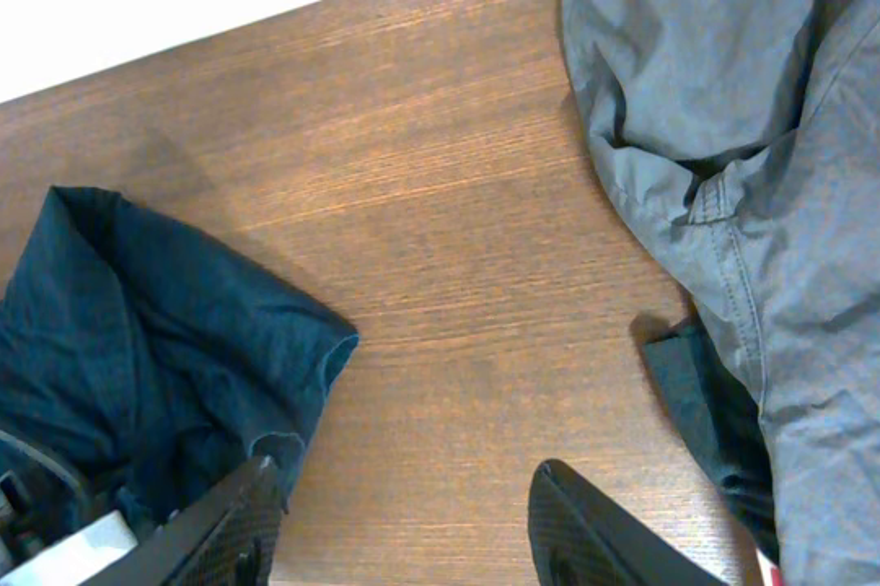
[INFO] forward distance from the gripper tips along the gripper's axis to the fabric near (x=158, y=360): 9.1in
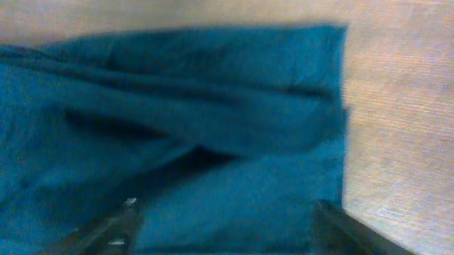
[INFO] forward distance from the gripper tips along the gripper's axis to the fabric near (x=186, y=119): 4.5in
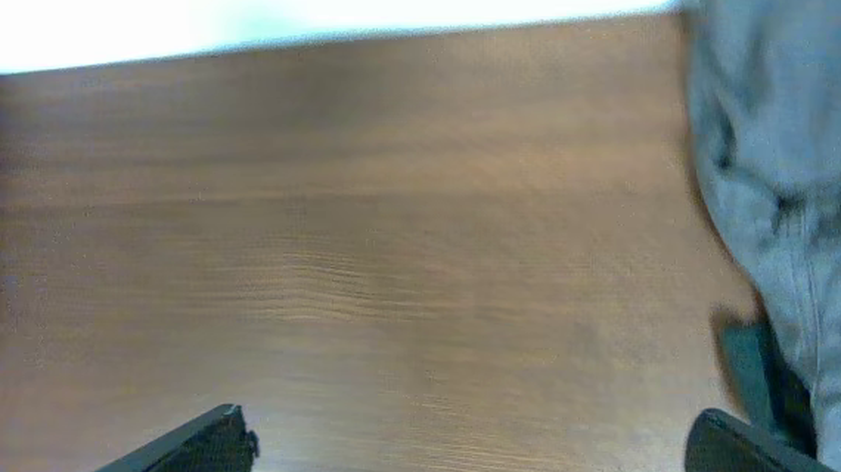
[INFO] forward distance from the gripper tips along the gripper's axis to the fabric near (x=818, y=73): 9.7in
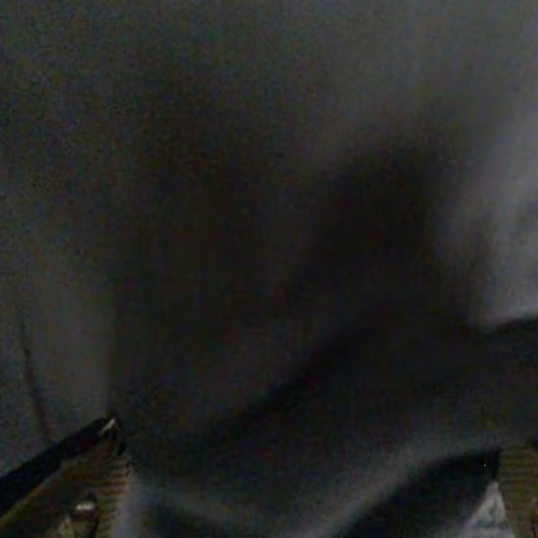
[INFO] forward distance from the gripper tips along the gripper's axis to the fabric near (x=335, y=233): 0.8in
